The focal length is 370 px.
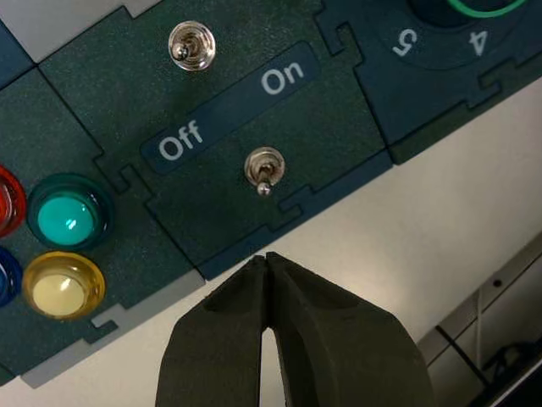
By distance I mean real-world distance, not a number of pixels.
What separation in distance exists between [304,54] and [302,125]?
27 millimetres

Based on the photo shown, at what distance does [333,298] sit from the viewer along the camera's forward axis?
95 millimetres

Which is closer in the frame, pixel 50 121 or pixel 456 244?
pixel 50 121

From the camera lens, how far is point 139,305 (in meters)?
0.164

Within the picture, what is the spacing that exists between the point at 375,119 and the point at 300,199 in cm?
4.7

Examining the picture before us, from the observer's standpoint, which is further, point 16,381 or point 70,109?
point 16,381

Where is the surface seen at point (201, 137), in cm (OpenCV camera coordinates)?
(-2.8, -2.6, 14.5)

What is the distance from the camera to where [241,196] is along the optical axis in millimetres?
157

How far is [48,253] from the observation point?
0.474 feet

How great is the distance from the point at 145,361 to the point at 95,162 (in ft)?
0.648

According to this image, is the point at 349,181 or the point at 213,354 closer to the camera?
the point at 213,354

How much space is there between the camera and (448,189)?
0.284m

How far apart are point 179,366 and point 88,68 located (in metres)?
0.110

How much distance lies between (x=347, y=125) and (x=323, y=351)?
10.6cm

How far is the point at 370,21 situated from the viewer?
0.145 metres

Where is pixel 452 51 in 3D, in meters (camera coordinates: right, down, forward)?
(0.074, -0.062, 0.156)

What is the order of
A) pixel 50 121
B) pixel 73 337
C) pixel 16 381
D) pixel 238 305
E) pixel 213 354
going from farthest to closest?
pixel 16 381
pixel 73 337
pixel 50 121
pixel 238 305
pixel 213 354

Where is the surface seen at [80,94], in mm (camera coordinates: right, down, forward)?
(-70, -40, 129)

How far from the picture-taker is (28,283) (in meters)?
0.144

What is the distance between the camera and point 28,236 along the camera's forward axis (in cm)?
14.1

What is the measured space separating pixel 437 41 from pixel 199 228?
12.4 centimetres

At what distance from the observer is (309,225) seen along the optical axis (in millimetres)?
267

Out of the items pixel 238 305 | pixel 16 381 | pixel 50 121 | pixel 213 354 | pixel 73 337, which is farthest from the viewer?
pixel 16 381
